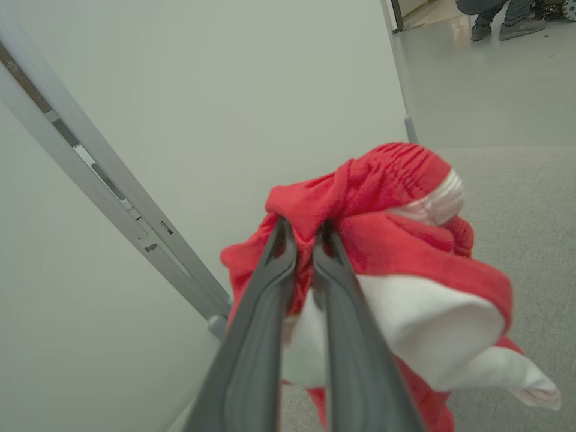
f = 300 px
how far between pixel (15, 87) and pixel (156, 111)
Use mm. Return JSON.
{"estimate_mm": 205}
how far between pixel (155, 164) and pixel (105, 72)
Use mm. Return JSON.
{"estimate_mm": 175}
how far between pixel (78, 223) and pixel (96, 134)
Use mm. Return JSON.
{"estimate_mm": 156}
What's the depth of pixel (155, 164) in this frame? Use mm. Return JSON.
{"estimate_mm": 564}
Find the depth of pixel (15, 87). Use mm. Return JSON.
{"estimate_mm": 422}
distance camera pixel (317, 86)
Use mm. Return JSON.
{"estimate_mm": 795}
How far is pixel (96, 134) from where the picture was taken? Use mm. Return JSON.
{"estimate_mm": 497}
